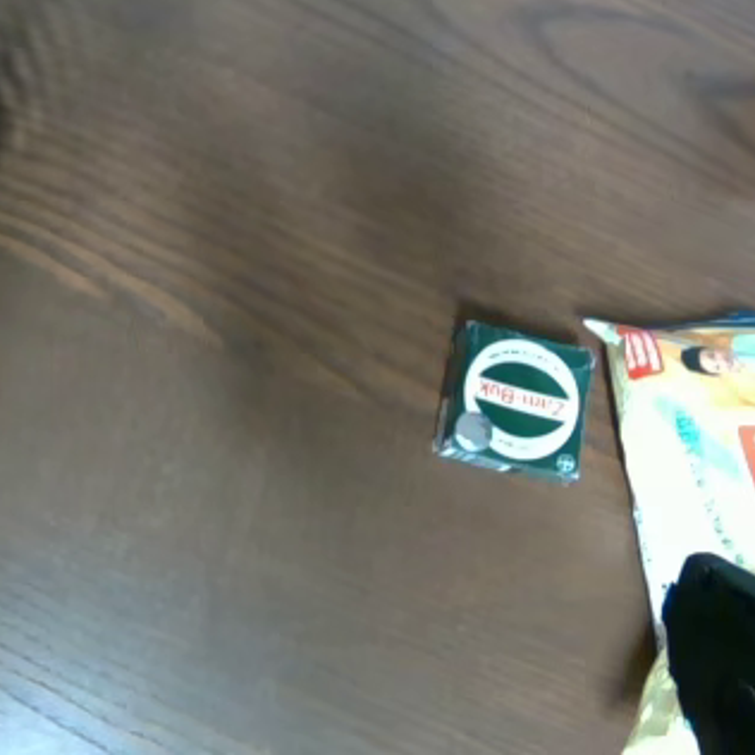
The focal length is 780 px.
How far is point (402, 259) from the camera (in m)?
0.40
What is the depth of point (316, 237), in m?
0.40
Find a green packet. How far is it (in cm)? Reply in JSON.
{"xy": [514, 381], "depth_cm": 35.9}
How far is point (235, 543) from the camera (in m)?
0.35
